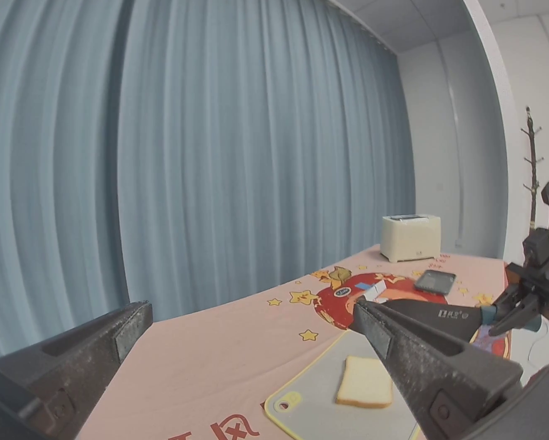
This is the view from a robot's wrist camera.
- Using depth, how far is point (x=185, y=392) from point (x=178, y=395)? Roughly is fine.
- 1 cm
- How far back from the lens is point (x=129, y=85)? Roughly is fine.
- 68 cm
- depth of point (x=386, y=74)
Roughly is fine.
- 215 cm
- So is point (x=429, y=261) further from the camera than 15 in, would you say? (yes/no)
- yes
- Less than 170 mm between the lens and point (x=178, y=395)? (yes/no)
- no
